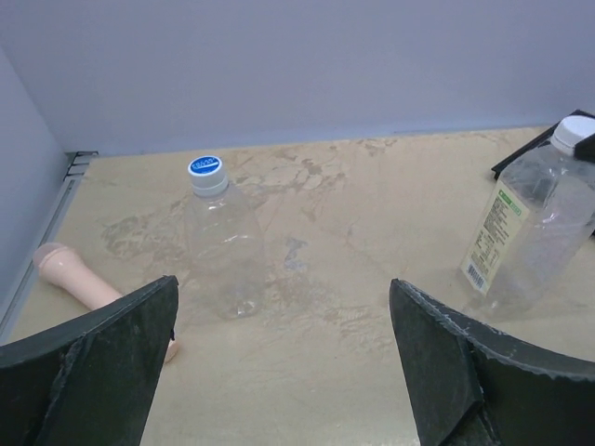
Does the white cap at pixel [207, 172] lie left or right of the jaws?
Left.
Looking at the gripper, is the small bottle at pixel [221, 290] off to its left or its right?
Left.
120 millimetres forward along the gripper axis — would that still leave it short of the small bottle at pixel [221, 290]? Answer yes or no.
Yes.
